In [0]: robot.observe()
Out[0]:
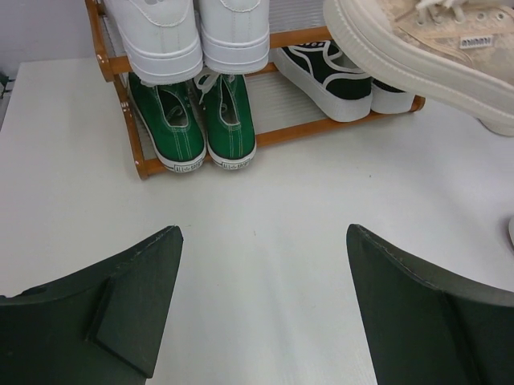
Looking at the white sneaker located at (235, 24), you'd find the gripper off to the right in this shot.
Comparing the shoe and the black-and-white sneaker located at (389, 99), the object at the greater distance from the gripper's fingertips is the black-and-white sneaker.
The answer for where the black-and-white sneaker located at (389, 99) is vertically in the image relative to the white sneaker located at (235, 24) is down.
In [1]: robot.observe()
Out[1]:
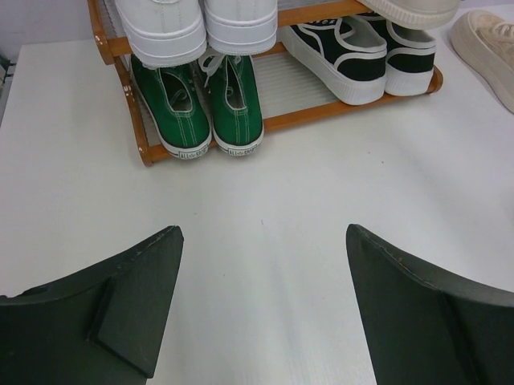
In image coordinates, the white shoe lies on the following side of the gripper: right.
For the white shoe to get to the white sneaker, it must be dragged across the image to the left.
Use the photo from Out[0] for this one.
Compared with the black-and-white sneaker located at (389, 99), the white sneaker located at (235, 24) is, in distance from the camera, closer.
